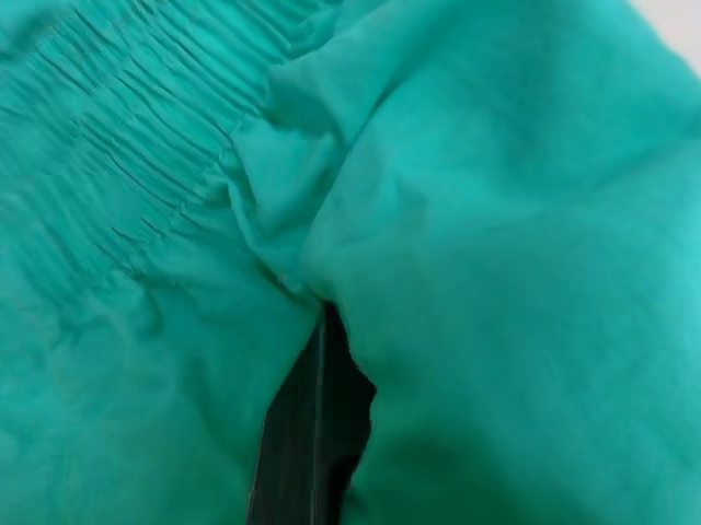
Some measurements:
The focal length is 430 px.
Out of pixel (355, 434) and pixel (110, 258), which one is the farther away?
Pixel (110, 258)

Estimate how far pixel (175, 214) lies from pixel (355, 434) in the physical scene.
Roughly 64mm

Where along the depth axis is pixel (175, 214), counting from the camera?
Roughly 97mm

